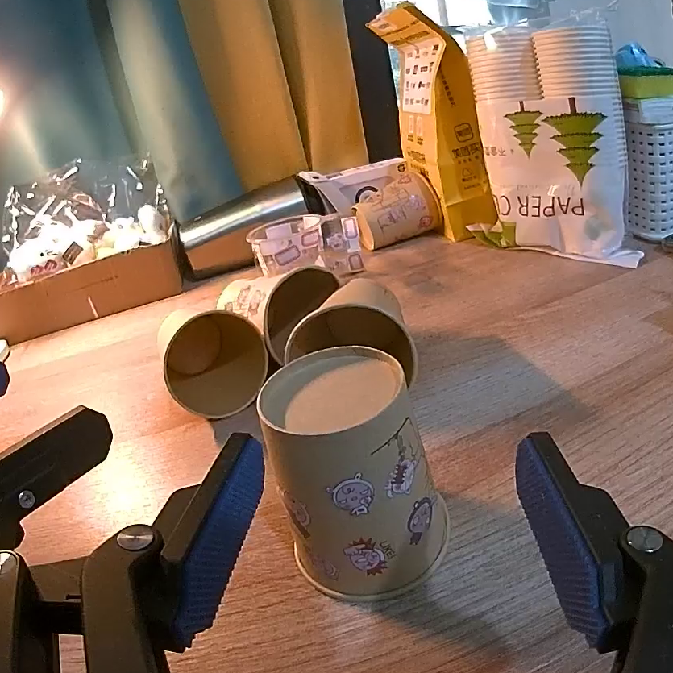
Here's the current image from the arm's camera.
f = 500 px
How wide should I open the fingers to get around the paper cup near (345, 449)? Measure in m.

I'd say 0.053 meters.

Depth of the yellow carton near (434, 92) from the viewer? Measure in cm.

Roughly 45.7 centimeters.

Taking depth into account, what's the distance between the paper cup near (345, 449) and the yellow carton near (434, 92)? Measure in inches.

roughly 16.0 inches

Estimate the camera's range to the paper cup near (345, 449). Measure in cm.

15.0 centimeters.

